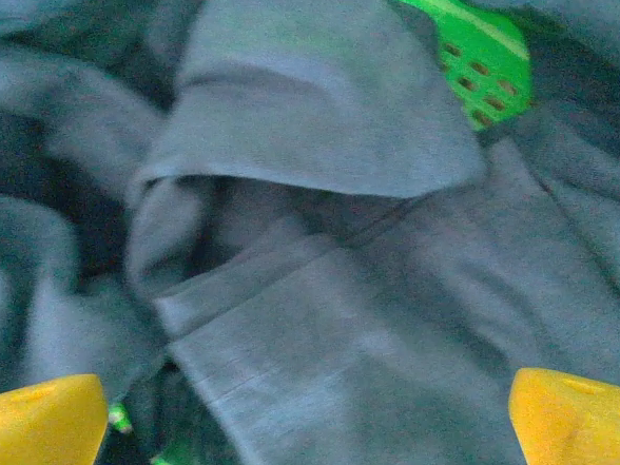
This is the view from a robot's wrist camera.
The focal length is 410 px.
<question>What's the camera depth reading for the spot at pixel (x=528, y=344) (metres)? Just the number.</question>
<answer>0.152</answer>
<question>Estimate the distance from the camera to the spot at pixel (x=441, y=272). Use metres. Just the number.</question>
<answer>0.163</answer>
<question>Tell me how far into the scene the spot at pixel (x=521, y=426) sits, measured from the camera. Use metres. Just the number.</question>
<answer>0.091</answer>
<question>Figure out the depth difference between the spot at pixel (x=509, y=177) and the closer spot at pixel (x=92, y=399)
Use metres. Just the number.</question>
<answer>0.066</answer>
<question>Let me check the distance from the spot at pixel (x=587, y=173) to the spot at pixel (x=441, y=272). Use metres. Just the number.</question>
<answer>0.062</answer>
